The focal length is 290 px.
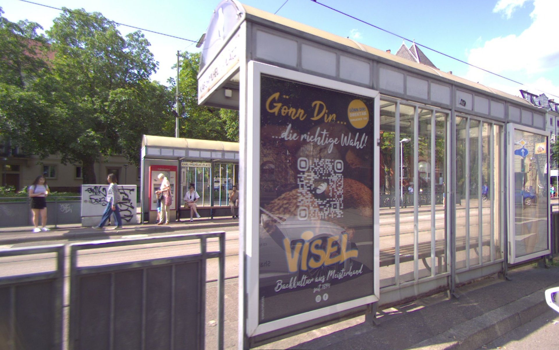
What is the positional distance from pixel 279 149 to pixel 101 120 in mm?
21403

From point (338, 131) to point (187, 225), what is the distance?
7.84m

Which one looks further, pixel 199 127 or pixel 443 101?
pixel 199 127

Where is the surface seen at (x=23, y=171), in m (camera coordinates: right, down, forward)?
(-27.77, -0.52, 30.83)

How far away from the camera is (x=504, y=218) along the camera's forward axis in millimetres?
3959

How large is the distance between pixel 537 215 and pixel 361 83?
4.12 m

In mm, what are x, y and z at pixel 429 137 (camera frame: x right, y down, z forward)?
(1634, -422, 3168)

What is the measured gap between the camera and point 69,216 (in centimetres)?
932

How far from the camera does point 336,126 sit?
246 cm

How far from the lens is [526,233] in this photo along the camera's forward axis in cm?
421

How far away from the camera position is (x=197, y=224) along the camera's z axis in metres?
9.36

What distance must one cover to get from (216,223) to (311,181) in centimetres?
786

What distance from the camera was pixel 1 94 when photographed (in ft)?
53.6

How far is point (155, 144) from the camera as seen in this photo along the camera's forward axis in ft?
30.9

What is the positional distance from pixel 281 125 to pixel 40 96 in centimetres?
2145

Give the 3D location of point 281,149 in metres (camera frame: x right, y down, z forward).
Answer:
(0.00, -0.20, 2.15)

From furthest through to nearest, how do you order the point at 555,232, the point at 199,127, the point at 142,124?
the point at 142,124 → the point at 199,127 → the point at 555,232

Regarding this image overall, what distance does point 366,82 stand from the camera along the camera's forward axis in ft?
8.66

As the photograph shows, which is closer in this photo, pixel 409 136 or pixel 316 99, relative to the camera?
pixel 316 99

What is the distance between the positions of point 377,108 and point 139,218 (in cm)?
993

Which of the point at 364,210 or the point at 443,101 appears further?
the point at 443,101

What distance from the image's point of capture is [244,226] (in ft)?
30.6

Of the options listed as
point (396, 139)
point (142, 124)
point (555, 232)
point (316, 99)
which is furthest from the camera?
point (142, 124)
